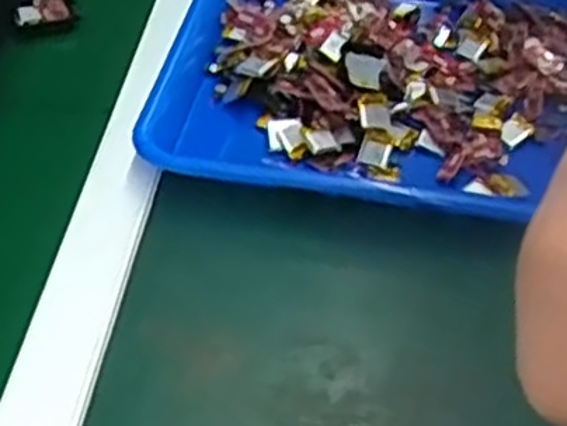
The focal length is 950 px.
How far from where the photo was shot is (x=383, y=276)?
514 mm

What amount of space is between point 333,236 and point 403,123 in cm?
9.4

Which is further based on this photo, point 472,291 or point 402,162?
point 402,162

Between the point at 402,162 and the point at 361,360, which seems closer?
the point at 361,360

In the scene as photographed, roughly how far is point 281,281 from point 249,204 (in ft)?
0.18

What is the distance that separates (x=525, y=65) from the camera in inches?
23.86

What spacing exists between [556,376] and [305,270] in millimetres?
389

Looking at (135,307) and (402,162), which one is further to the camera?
(402,162)

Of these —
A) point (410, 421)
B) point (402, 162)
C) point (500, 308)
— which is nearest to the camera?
point (410, 421)

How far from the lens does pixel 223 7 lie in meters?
0.64

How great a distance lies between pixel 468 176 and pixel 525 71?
101 millimetres

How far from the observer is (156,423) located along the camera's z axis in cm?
44.8

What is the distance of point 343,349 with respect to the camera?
1.591ft

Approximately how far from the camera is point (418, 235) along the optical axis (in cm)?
52.8

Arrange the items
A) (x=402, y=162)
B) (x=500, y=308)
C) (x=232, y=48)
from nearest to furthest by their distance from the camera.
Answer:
(x=500, y=308), (x=402, y=162), (x=232, y=48)

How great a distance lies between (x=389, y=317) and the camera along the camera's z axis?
50.0 cm

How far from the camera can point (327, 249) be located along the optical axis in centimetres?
52.6

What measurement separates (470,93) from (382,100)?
2.44 inches

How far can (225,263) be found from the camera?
1.695ft

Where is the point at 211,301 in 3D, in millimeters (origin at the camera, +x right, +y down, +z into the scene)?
(-38, 46, 502)

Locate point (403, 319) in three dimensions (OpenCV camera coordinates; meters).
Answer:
(0.064, 0.057, 0.500)

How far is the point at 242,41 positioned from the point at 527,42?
0.620 ft

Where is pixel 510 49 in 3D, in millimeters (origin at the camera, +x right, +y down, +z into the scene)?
(151, -109, 624)
